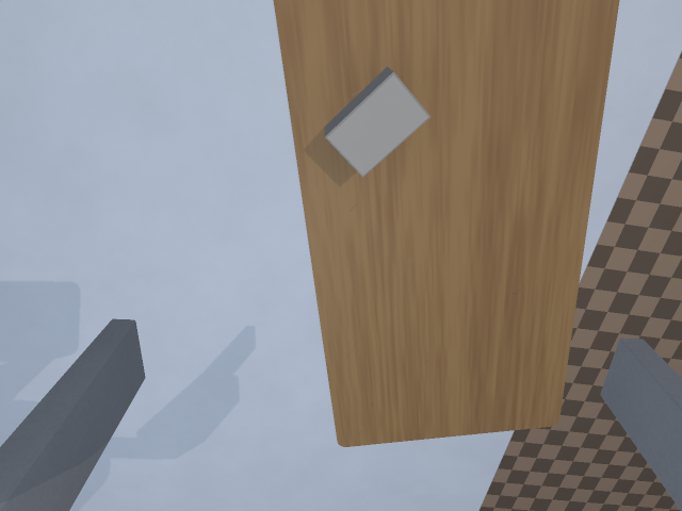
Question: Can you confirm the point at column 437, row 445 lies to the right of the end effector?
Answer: Yep

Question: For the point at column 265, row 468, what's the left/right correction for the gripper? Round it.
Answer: The arm's lateral step to align the jaws with the point at column 265, row 468 is 3 inches to the left.

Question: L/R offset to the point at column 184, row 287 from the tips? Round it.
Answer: To be in line with the point at column 184, row 287, the fingertips should slide 5 inches to the left.

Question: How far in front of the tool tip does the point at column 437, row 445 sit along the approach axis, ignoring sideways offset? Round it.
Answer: In the pointing direction, the distance still to close between the jaws and the point at column 437, row 445 is 10 inches.

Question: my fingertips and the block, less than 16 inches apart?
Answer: Yep

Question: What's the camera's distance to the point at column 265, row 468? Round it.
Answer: The point at column 265, row 468 lies at roughly 19 inches from the camera.

